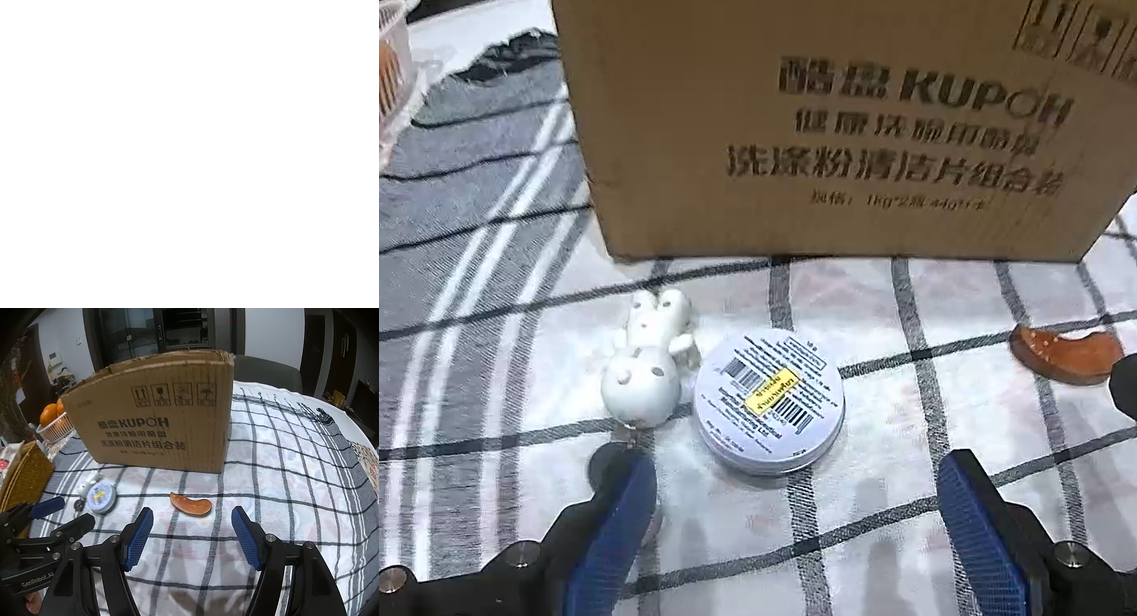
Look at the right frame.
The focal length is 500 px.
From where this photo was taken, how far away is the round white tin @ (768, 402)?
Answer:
15.2 cm.
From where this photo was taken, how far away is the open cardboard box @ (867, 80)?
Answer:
13.5 cm.
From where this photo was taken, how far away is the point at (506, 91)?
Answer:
29.5 cm.
